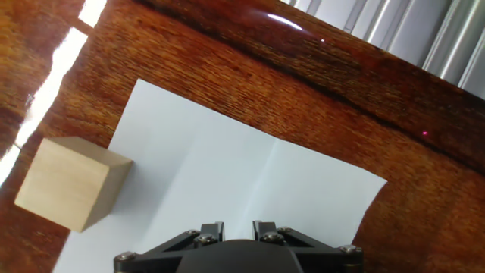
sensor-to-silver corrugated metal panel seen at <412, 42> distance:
0.338 m
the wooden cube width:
0.079 m
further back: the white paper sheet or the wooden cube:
the white paper sheet
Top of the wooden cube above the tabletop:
0.061 m
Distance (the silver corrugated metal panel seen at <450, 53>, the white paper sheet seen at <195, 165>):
0.274 m
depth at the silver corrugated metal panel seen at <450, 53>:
0.338 m
